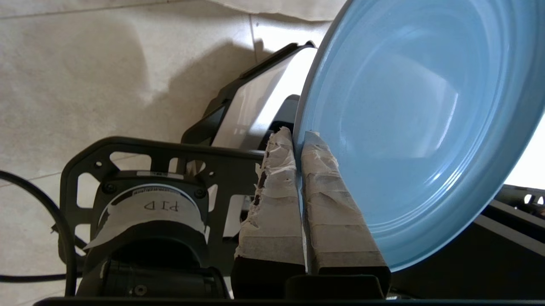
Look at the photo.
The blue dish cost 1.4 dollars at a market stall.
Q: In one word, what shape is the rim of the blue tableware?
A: Round
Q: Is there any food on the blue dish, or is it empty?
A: The blue dish is empty.
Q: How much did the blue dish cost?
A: 1.4 dollars
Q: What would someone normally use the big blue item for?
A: Serving or holding food
Q: Find the depth of the spot at pixel (193, 81). Use millimetres. No need to be exact. Just the number.
A: 688
Q: Can you tell me which is farther away, the spot at pixel (170, 63) or the plate at (417, 128)?
A: spot at pixel (170, 63)
